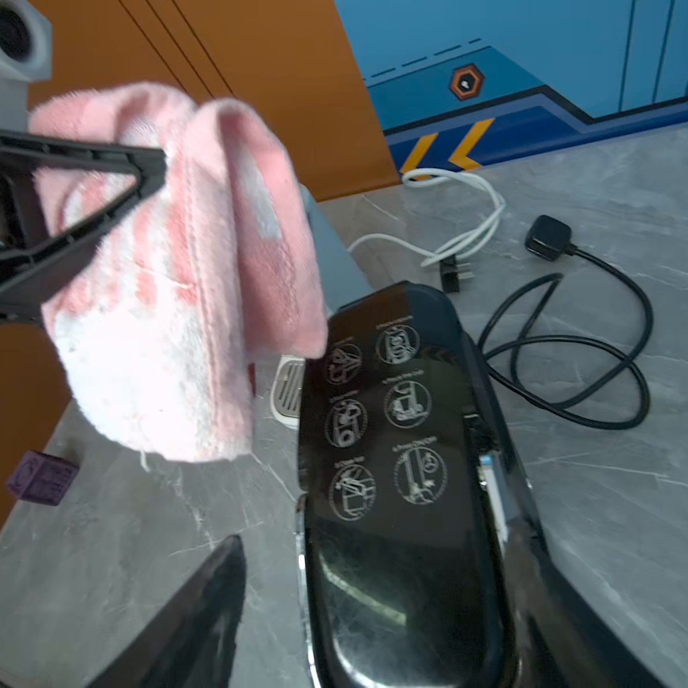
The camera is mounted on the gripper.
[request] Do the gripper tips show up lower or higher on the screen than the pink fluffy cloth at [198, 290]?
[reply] Lower
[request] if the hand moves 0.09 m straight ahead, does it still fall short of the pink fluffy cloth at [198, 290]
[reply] No
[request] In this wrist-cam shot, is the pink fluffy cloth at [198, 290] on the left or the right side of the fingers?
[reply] Left
